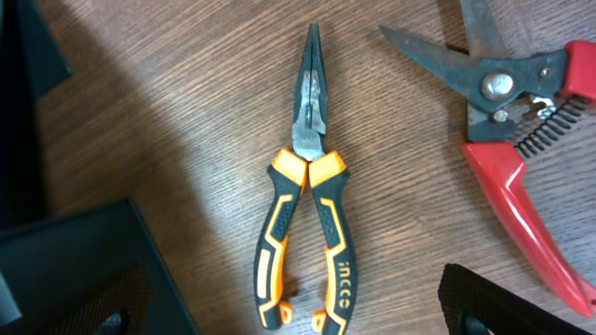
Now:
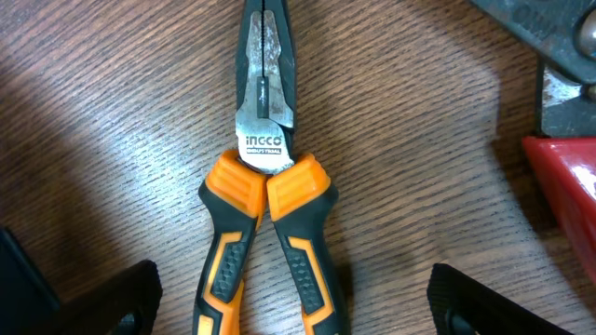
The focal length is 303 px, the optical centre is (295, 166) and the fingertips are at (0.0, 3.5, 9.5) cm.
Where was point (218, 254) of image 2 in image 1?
[277, 208]
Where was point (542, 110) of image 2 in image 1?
[468, 127]
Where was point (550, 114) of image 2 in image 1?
[473, 130]
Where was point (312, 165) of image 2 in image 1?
[336, 155]
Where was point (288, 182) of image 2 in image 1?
[321, 165]
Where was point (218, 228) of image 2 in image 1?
[278, 192]
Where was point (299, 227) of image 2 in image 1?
[327, 192]
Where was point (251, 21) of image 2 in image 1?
[304, 75]
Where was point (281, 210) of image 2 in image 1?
[317, 181]
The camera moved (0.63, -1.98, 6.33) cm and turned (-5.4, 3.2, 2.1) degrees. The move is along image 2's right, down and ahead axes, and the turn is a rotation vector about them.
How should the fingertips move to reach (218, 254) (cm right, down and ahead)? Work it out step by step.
In image 1: (277, 208)
Lens distortion: small
With the camera's turn undone = (277, 208) rotated by (5.4, -3.2, -2.1) degrees = (261, 180)
Disparity in y = 180 - 254 = -74 px
Pixels from centre = 180 - 166 = 14 px
Depth = (focal length * move down - pixels from centre * move ahead) / disparity = (303 * (-1.98) - 14 * 6.33) / (-74) = (-599.94 - 88.62) / (-74) = -688.56 / (-74) = 9.3 cm
Right of the camera = (x - centre x) * depth / focal length = (218 - 295) * 9.3 / 303 = -2.4 cm
Down from the camera = (y - centre y) * depth / focal length = (254 - 166) * 9.3 / 303 = 2.7 cm
From the fingertips = (right, down, depth) - fingertips = (-2.4, 2.7, 9.3) - (0.0, 3.5, 9.5) = (-2.4, -0.8, -0.2) cm
Between the fingers? maybe
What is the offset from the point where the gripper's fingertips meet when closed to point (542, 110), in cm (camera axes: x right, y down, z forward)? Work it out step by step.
In image 1: (468, 127)
Lens distortion: small
With the camera's turn undone = (468, 127) rotated by (5.4, -3.2, -2.1) degrees = (447, 93)
Disparity in x = 447 - 542 = -95 px
Pixels from centre = 447 - 295 = 152 px
Depth = (focal length * move right - pixels from centre * move ahead) / disparity = (303 * 0.63 - 152 * 6.33) / (-95) = (190.89 - 962.16) / (-95) = -771.27 / (-95) = 8.1 cm
Right of the camera = (x - centre x) * depth / focal length = (542 - 295) * 8.1 / 303 = 6.6 cm
Down from the camera = (y - centre y) * depth / focal length = (110 - 166) * 8.1 / 303 = -1.5 cm
From the fingertips = (right, down, depth) - fingertips = (6.6, -1.5, 8.1) - (0.0, 3.5, 9.5) = (6.6, -5.0, -1.4) cm
Between the fingers? no
